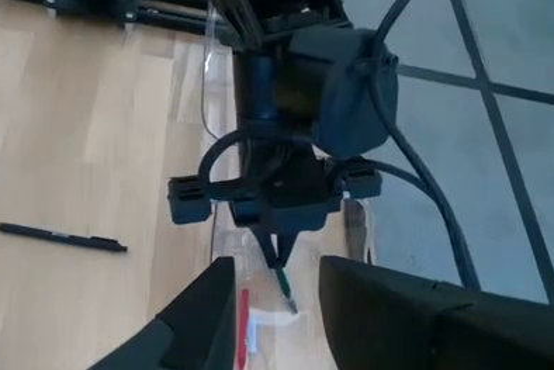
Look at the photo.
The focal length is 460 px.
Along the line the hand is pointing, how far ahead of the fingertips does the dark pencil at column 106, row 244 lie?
I'd say 14.3 in.

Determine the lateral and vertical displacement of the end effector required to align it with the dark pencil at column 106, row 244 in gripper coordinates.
It's 5.9 in left and 6.5 in down in the gripper's frame.

